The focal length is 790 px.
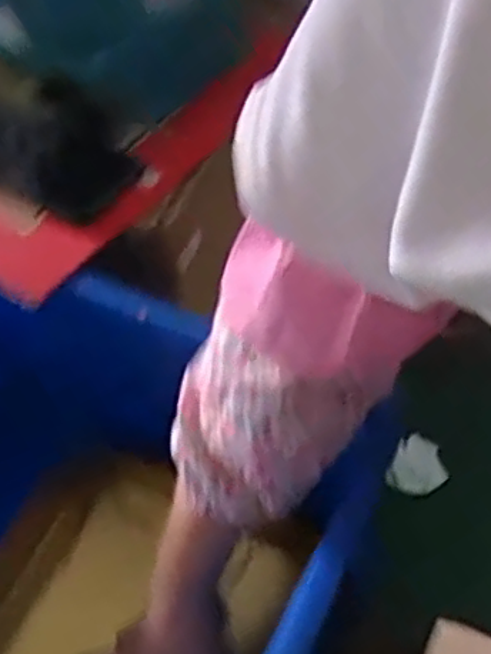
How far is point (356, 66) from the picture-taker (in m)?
0.234

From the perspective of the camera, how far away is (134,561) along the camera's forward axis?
0.704 metres

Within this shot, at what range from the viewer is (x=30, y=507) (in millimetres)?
678

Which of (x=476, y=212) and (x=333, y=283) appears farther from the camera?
(x=333, y=283)

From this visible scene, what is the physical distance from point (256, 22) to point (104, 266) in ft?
0.784

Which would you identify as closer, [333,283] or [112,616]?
[333,283]

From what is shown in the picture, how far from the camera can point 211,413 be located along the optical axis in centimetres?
44.4

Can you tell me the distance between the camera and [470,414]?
74.9cm

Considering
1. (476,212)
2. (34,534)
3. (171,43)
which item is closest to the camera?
(476,212)

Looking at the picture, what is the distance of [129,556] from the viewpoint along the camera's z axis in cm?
70.4

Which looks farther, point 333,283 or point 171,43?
point 171,43

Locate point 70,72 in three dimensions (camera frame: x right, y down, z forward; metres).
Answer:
(-0.135, -0.200, 0.635)

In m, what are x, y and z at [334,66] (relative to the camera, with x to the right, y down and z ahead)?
(0.028, -0.081, 0.242)

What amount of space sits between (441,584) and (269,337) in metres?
0.462

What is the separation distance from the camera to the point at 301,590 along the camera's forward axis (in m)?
0.428

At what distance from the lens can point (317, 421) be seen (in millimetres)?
416

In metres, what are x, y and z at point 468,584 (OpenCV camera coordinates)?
(0.212, 0.242, 0.736)

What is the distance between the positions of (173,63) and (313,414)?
34.3 cm

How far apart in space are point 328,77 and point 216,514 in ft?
0.931

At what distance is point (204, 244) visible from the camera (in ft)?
2.132

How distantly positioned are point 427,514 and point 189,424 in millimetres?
369

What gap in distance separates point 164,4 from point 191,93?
0.276ft

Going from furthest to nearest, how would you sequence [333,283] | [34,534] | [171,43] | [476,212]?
[34,534] > [171,43] > [333,283] > [476,212]
